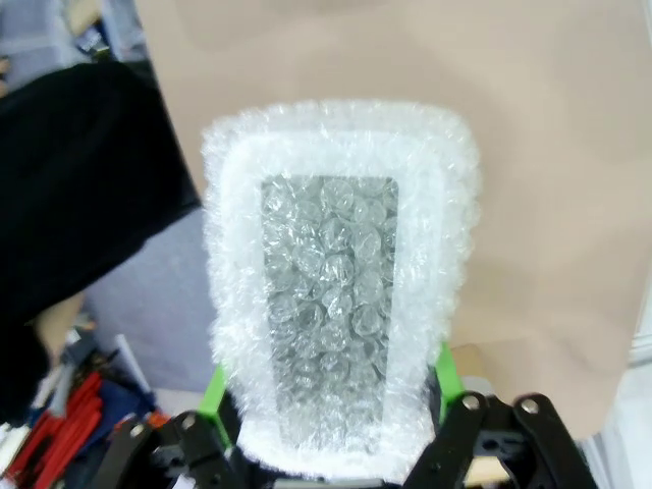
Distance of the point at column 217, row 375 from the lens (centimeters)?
Roughly 12.2 centimeters

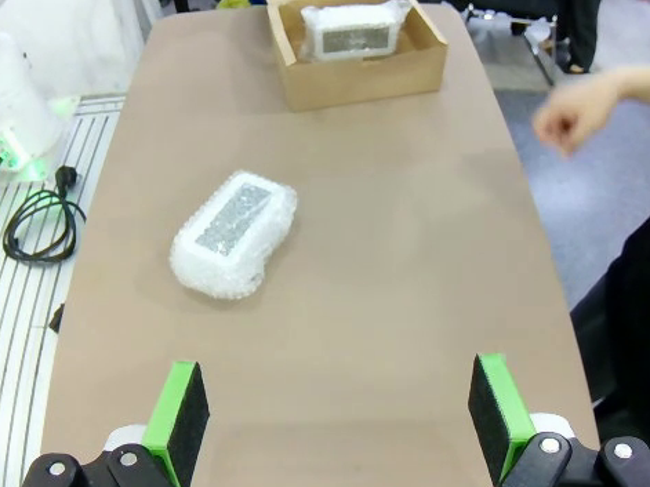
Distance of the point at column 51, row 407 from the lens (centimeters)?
Roughly 48.0 centimeters

